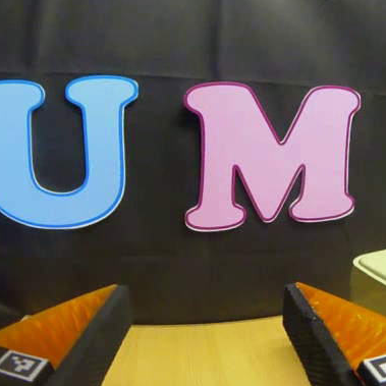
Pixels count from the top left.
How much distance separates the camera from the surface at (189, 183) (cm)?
59.6 centimetres
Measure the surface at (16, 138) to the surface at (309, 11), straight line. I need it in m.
0.651 metres
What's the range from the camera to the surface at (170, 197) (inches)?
23.5 inches
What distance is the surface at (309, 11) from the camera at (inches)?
21.7 inches
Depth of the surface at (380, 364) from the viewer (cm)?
6.9 centimetres
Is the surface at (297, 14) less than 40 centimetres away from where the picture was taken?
no
